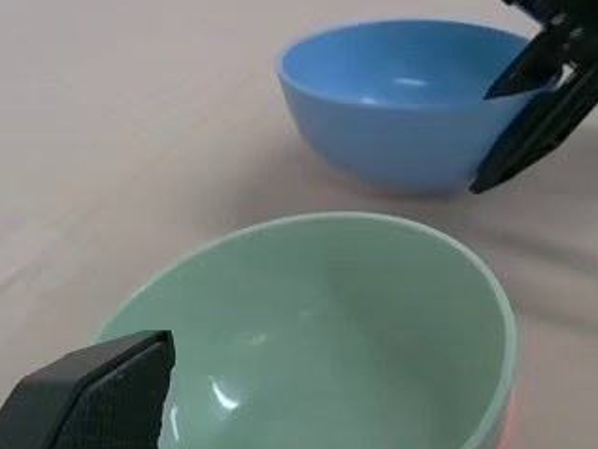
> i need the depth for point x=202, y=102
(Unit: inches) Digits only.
21.2
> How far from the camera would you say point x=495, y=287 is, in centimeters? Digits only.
22.4
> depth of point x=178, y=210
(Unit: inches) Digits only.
16.8
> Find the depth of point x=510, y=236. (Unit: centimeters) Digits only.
35.1
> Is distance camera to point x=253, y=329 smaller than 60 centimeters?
Yes.
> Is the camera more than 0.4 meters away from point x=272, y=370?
No.
